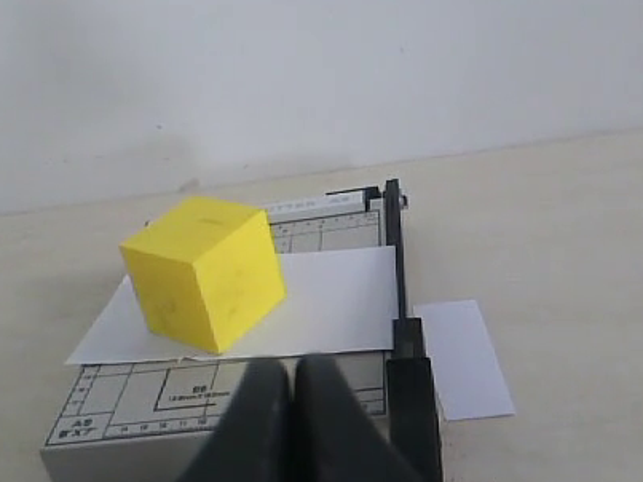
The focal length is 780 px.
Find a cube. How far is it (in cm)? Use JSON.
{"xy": [203, 265], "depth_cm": 41.3}
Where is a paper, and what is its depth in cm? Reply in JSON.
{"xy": [337, 307], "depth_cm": 45.4}
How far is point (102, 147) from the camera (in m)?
0.733
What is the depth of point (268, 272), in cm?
45.4
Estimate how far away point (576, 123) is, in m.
0.673
